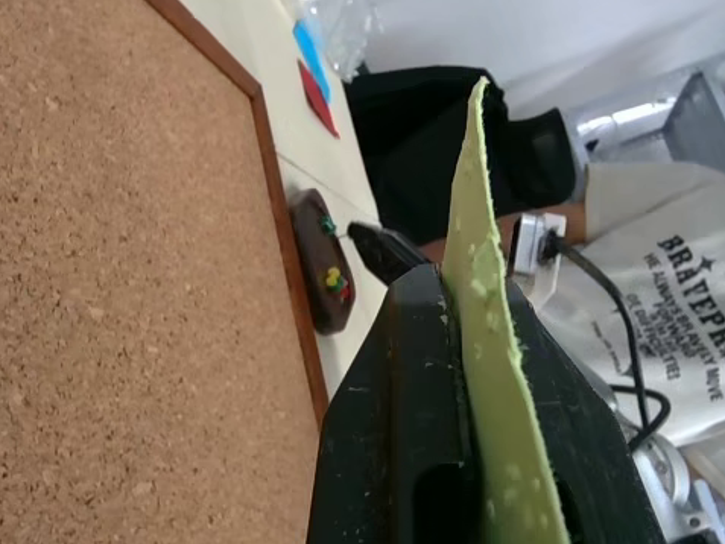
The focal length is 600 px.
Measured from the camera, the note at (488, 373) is six centimetres away.
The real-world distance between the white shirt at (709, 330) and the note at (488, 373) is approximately ninety-three centimetres.
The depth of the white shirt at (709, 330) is eighty-five centimetres.
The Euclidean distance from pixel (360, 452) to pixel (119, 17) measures twenty-three centimetres.
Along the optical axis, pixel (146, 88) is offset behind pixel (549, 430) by seventeen centimetres.
